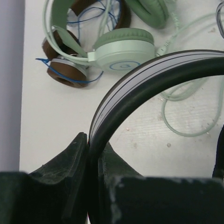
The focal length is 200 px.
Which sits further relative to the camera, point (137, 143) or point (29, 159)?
point (29, 159)

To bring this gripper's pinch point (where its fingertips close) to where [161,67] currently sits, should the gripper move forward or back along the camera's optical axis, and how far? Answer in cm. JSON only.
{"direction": "back", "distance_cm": 4.7}

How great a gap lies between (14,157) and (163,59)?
0.52m

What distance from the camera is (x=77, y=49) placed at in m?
0.36

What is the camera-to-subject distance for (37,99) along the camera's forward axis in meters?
0.49

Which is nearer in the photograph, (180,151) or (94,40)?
(180,151)

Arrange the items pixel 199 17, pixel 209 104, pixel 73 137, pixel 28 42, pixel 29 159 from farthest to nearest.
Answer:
pixel 28 42 > pixel 29 159 > pixel 73 137 > pixel 199 17 > pixel 209 104

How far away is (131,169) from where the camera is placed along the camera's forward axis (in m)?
0.08

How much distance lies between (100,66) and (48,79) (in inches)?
7.91

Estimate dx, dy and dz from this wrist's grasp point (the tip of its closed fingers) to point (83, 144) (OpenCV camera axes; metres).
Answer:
(-0.003, 0.000, -0.036)

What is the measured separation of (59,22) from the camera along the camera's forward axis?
1.232 feet

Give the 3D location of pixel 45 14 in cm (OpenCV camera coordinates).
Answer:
(-12.3, -18.1, 36.8)

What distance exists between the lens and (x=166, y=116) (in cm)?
34.8

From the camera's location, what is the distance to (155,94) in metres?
0.09

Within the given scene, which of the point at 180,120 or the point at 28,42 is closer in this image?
the point at 180,120

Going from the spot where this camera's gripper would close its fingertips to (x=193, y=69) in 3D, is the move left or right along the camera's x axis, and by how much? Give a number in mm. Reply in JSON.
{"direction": "right", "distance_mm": 48}

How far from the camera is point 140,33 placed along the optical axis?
301 mm

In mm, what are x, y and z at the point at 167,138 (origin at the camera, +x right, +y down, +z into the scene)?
(93, 44, 341)

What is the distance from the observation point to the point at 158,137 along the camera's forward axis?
34.8 centimetres

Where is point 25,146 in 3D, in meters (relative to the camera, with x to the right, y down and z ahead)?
(-0.214, 0.085, 0.490)

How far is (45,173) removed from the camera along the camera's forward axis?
0.240 feet

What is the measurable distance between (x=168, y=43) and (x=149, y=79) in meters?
0.26

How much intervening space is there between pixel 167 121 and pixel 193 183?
0.32 m

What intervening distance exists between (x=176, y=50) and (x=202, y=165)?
19.6cm

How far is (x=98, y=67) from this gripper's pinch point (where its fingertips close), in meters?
0.23

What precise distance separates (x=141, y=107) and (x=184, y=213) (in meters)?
0.34

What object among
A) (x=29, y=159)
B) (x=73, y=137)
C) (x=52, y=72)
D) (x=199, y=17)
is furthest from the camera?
(x=29, y=159)
